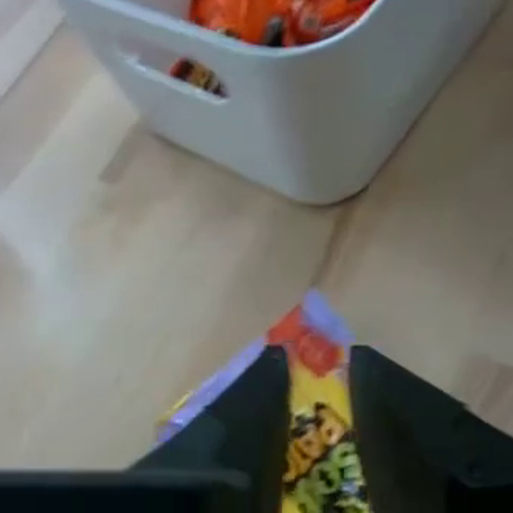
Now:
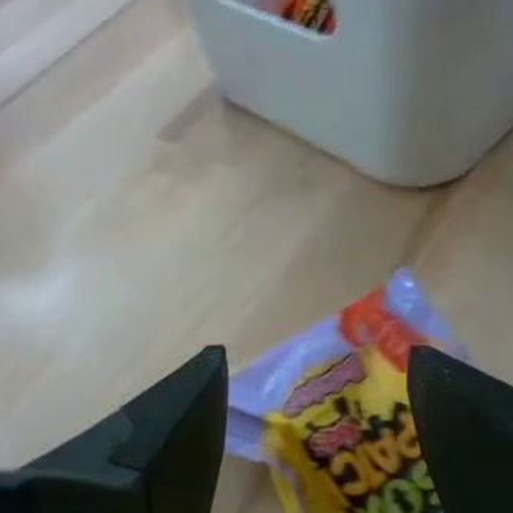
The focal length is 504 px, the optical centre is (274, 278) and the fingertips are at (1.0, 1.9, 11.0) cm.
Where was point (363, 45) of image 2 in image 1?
[257, 110]
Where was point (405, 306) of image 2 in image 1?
[318, 321]
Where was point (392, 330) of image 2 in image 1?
[309, 343]
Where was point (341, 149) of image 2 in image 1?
[260, 178]
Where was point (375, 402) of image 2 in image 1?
[300, 404]
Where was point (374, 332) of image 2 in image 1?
[295, 345]
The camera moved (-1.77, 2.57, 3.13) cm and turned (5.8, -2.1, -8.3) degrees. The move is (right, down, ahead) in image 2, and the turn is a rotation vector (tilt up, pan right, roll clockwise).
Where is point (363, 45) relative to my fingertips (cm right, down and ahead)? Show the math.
Match in image 1: (257, 110)
Lens distortion: small
With the camera's turn undone = (257, 110) rotated by (-5.8, 2.1, 8.3) degrees = (296, 165)
Disparity in y = 165 − 45 = 120 px
Pixels from centre = 165 − 278 = -113 px
Depth = (focal length × move down − pixels from centre × move ahead) / disparity = (504 × 2.57 − (-113) × 3.13) / 120 = (1295.28 − (-353.69)) / 120 = 1648.97 / 120 = 13.7 cm
Right of the camera = (x − centre x) × depth / focal length = (363 − 274) × 13.7 / 504 = 2.4 cm
Down from the camera = (y − centre y) × depth / focal length = (45 − 278) × 13.7 / 504 = -6.3 cm
Offset = (right, down, depth) − fingertips = (2.4, -6.3, 13.7) − (1.0, 1.9, 11.0) = (1.4, -8.2, 2.7) cm
Between the fingers? no
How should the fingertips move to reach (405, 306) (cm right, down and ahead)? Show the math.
Match in image 1: (318, 321)
Lens distortion: small
With the camera's turn undone = (318, 321) rotated by (-5.8, 2.1, 8.3) degrees = (327, 381)
Disparity in x = 327 − 405 = -78 px
Pixels from centre = 327 − 274 = 53 px
Depth = (focal length × move right − pixels from centre × move ahead) / disparity = (504 × (-1.77) − 53 × 3.13) / (-78) = (-892.08 − 165.89) / (-78) = -1057.97 / (-78) = 13.6 cm
Right of the camera = (x − centre x) × depth / focal length = (405 − 274) × 13.6 / 504 = 3.5 cm
Down from the camera = (y − centre y) × depth / focal length = (306 − 278) × 13.6 / 504 = 0.8 cm
Offset = (right, down, depth) − fingertips = (3.5, 0.8, 13.6) − (1.0, 1.9, 11.0) = (2.5, -1.1, 2.6) cm
Between the fingers? no
